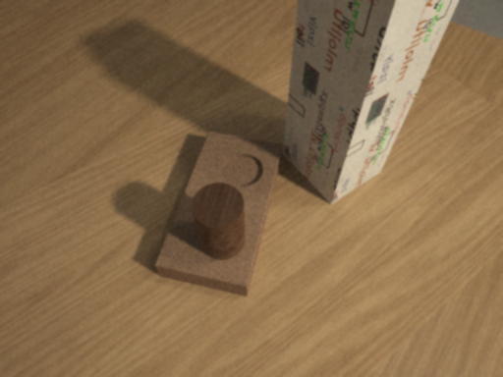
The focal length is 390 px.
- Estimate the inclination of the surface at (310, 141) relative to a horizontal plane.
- 90°
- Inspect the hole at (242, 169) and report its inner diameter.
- 2.9 centimeters
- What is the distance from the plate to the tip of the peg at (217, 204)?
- 4.1 centimeters
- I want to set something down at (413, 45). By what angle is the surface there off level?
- 90°
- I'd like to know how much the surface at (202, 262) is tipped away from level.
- 0°
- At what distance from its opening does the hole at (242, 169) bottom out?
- 0.4 centimeters
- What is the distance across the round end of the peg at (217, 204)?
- 2.9 centimeters
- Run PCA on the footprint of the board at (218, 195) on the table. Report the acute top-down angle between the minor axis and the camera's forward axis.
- 77°
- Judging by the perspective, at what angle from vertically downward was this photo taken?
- 34°
